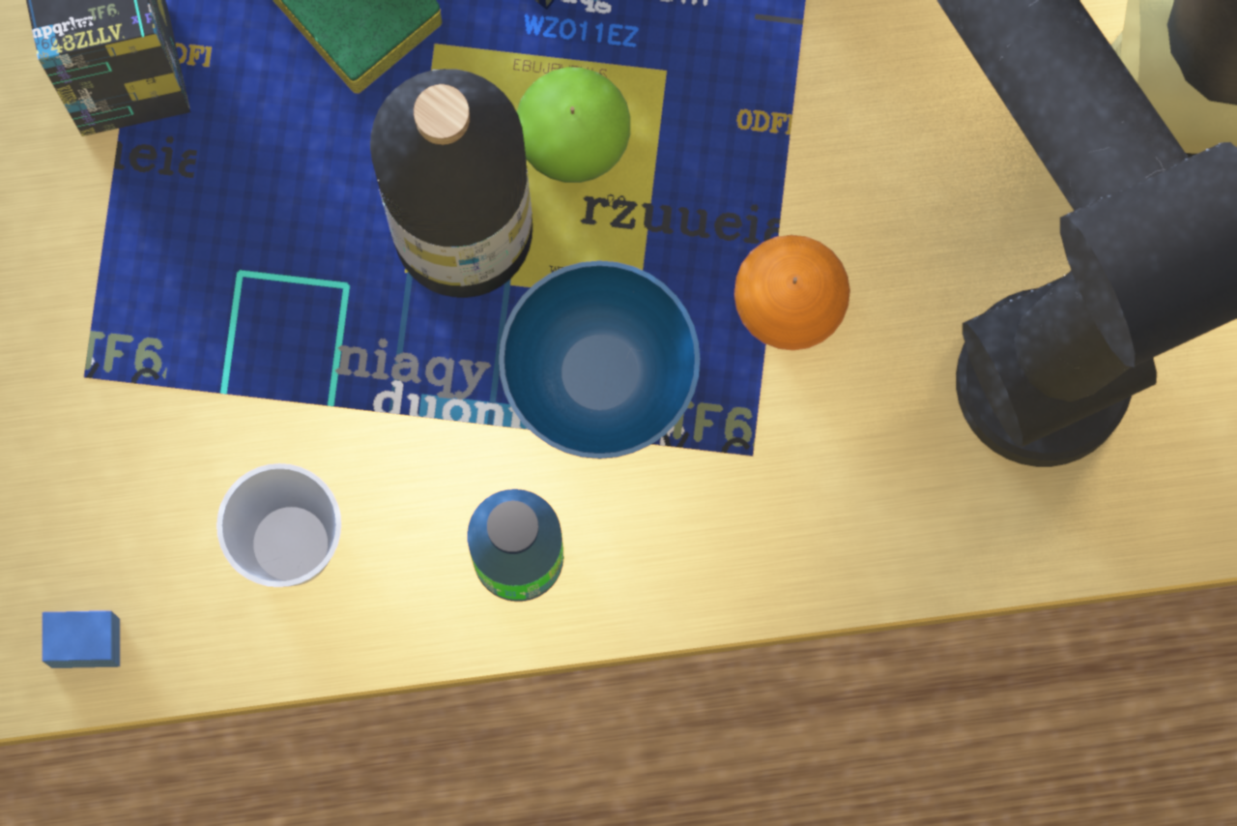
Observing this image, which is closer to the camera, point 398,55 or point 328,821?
point 398,55

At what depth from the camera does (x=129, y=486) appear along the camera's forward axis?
98.27 inches

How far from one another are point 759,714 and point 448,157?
1.015 metres

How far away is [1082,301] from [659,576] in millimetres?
472

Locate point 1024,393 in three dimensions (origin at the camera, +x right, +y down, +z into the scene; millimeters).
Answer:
(239, -12, 2366)

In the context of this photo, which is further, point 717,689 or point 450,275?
point 717,689

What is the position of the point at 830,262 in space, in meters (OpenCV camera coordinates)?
(0.130, -0.092, 2.461)

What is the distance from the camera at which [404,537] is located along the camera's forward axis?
249.1 cm

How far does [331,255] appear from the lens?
99.14 inches

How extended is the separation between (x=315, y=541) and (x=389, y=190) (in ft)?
0.965

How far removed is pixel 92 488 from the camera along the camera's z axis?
2.496 m

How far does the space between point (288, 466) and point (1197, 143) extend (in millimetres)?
578

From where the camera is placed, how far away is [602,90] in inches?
97.44

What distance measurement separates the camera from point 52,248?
8.270 ft

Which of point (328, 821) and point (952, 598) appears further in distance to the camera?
point (328, 821)

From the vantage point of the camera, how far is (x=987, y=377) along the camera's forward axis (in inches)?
94.88

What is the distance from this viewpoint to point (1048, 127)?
6.663ft
